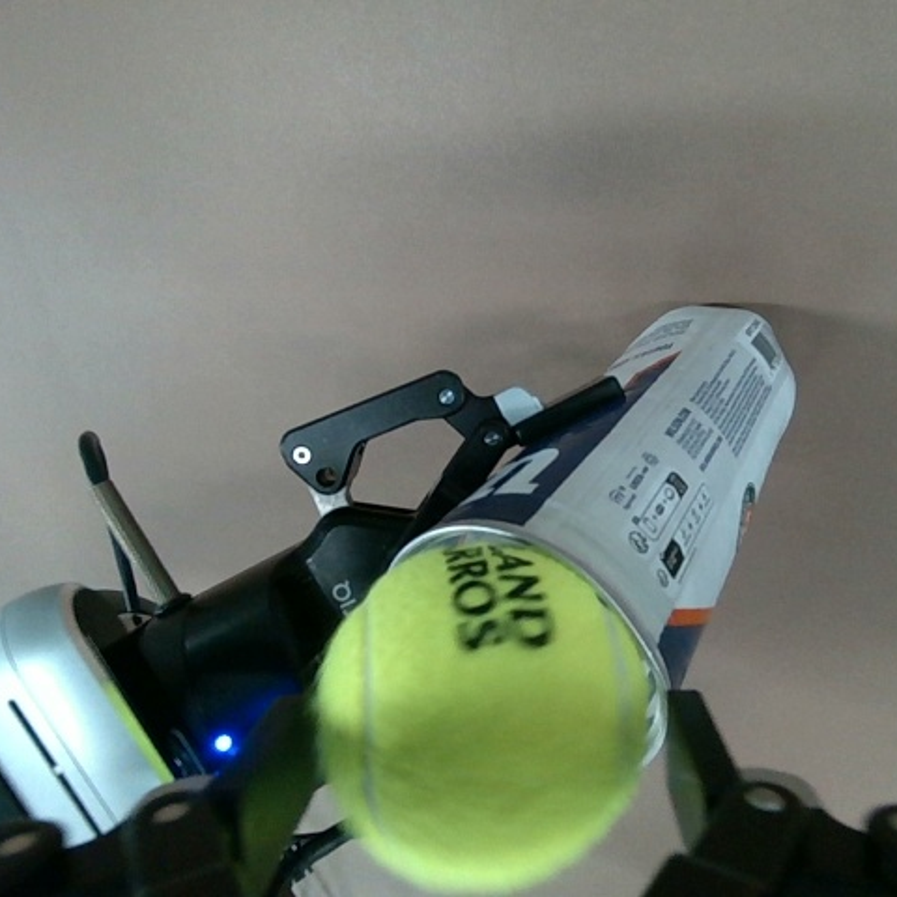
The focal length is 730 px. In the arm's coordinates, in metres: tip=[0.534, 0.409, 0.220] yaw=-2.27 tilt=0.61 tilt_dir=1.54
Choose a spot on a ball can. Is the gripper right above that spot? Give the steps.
Ball can: pixel (673, 477)
Where the gripper would land: (489, 714)
Gap right in the picture ≈ 0.021 m
Gap up in the picture ≈ 0.039 m
Picture right, in the arm's axes = (cos(yaw), sin(yaw)) = (cos(-2.27), sin(-2.27)) = (-0.644, -0.765)
Picture up, in the arm's axes = (-sin(yaw), cos(yaw)) = (0.765, -0.644)
Move = gap right × picture right + gap up × picture up = 0.021 × (-0.644, -0.765) + 0.039 × (0.765, -0.644) = (0.016, -0.041) m
Target = tip + move = (0.534, 0.409) + (0.016, -0.041) = (0.550, 0.368) m
Length of the move = √(0.016² + (-0.041)²) = 0.044 m
Lined up (within 0.02 m)? 0.044 ≥ 0.02, so no
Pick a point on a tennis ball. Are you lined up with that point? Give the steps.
Tennis ball: pixel (486, 722)
Where the gripper would land: (489, 714)
Gap right in the picture ≈ 0.014 m
Gap up in the picture ≈ 0.026 m
Picture right, in the arm's axes = (cos(yaw), sin(yaw)) = (cos(-2.27), sin(-2.27)) = (-0.644, -0.765)
Picture up, in the arm's axes = (-sin(yaw), cos(yaw)) = (0.765, -0.644)
Move = gap right × picture right + gap up × picture up = 0.014 × (-0.644, -0.765) + 0.026 × (0.765, -0.644) = (0.011, -0.027) m
Target = tip + move = (0.534, 0.409) + (0.011, -0.027) = (0.545, 0.382) m
Length of the move = √(0.011² + (-0.027)²) = 0.029 m
Lined up (within 0.02 m)? 0.029 ≥ 0.02, so no
